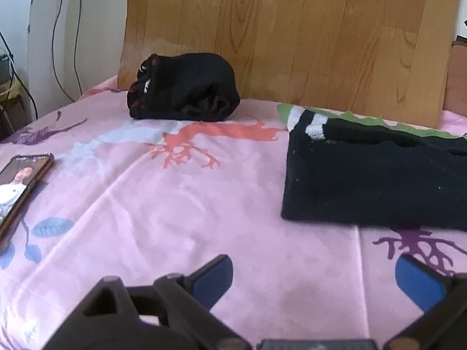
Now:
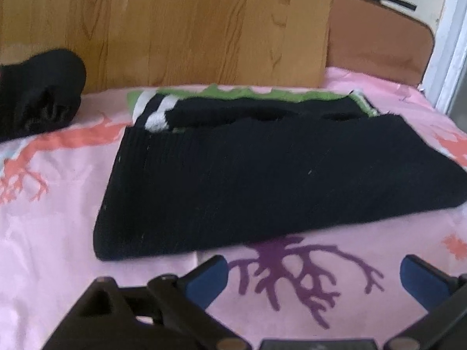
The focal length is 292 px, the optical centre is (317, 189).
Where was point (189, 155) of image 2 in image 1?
[349, 161]
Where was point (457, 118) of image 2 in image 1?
out of view
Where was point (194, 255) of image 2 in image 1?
[356, 227]
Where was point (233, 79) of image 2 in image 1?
[363, 109]
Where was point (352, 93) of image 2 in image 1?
[466, 135]
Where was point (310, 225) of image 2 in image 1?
[438, 223]
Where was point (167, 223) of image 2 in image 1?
[343, 200]
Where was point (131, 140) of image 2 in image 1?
[300, 141]
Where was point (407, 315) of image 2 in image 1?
out of view
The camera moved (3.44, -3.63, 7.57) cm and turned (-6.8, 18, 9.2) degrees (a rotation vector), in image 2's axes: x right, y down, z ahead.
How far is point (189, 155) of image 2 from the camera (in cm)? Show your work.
In image 1: (349, 161)
Lens distortion: too large to triangulate
Estimated depth ≈ 22.0 cm
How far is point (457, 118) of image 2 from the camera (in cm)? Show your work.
In image 1: out of view, so can't triangulate
Estimated depth ≈ 73.0 cm
